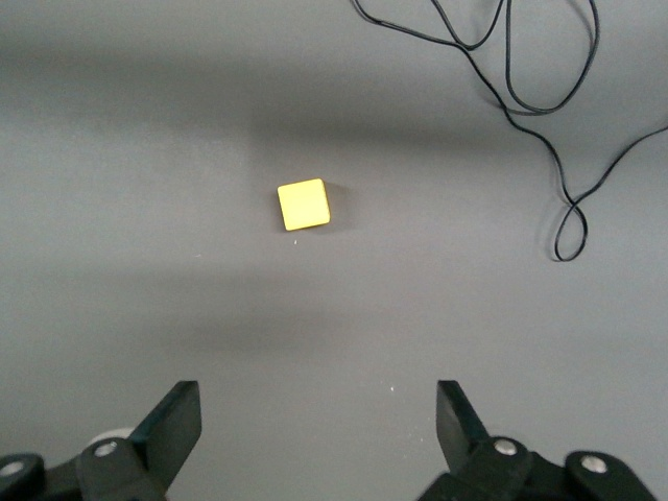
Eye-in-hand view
1. Need depth of the surface at (x=526, y=309) from the camera. A rough figure will do.
~52 centimeters.
2. Say the depth of the block @ (x=304, y=204). A rough figure will do.
~46 centimeters.
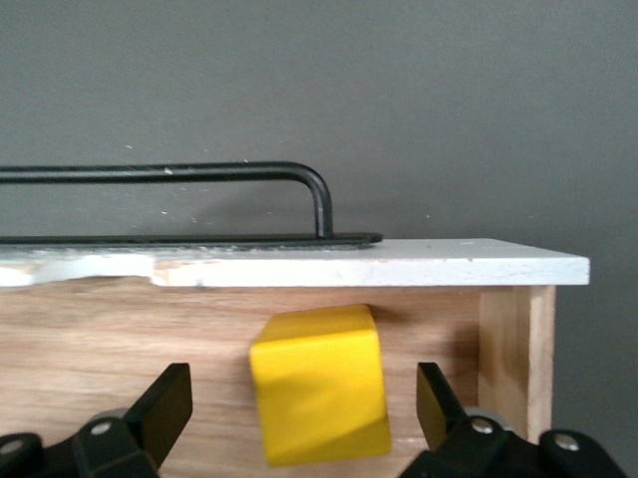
3. Need depth of the yellow block @ (x=319, y=384) from the camera. A rough figure will do.
~15 centimeters.
4. Say the depth of the surface at (x=224, y=333). A rough figure will do.
~20 centimeters.
